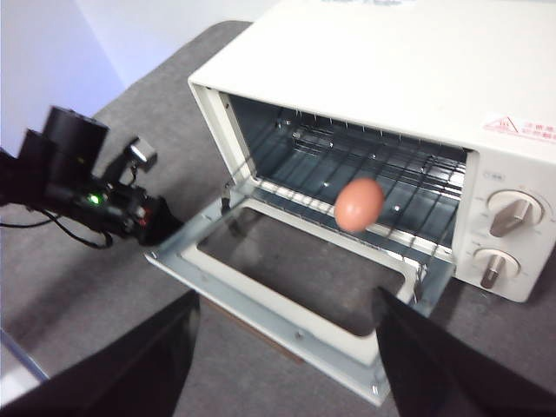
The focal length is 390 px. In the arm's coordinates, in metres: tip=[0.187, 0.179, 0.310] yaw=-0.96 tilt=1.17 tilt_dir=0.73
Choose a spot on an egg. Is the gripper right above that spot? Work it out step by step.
Egg: pixel (358, 208)
Spot straight below the gripper: below the image
Error right in the image ~ 0.026 m
Error up in the image ~ 0.197 m
Image right, in the arm's axes = (cos(yaw), sin(yaw)) = (cos(-0.96), sin(-0.96)) = (0.574, -0.819)
Image up, in the arm's axes = (-sin(yaw), cos(yaw)) = (0.819, 0.574)
Move = error right * image right + error up * image up = 0.026 * (0.574, -0.819) + 0.197 * (0.819, 0.574) = (0.176, 0.092) m
Target = tip + move = (0.187, 0.179) + (0.176, 0.092) = (0.363, 0.271) m
Length of the move = sqrt(0.176**2 + 0.092**2) = 0.199 m
Lined up (within 0.02 m)? 0.199 >= 0.02, so no
